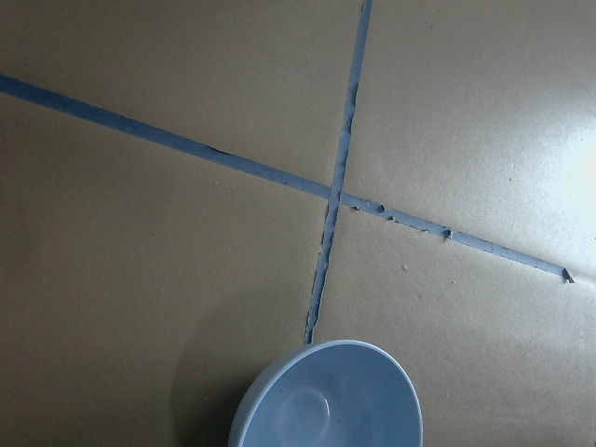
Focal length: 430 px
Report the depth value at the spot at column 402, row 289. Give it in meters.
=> approx. 0.362 m
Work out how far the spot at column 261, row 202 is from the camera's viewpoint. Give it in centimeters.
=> approx. 30.7 cm
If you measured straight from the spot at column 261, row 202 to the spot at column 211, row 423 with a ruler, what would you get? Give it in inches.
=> approx. 5.9 in
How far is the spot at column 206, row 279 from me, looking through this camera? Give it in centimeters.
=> approx. 28.5 cm
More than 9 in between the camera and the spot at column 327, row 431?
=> yes
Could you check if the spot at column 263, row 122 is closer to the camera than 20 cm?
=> no
